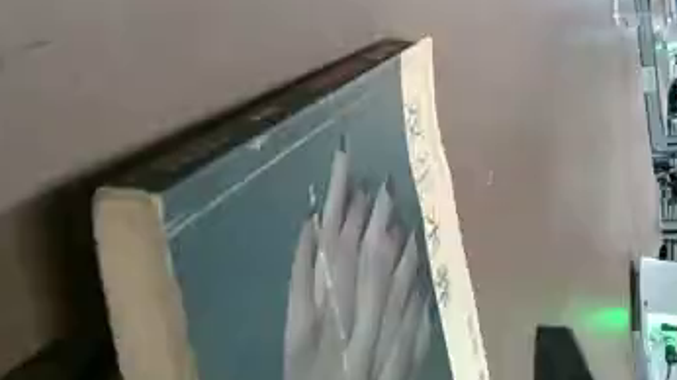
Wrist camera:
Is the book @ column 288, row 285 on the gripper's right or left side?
left
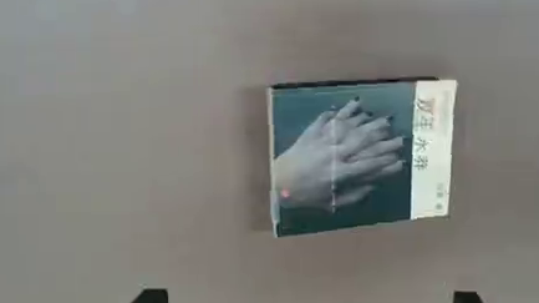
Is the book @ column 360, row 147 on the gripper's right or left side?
right
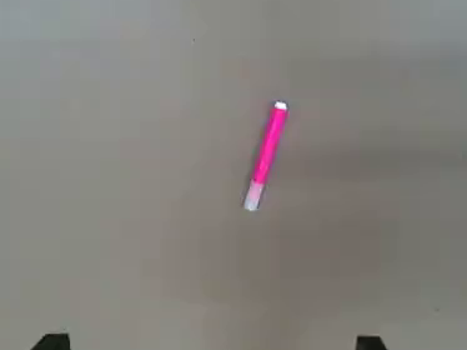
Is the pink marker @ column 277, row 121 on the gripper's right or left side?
right
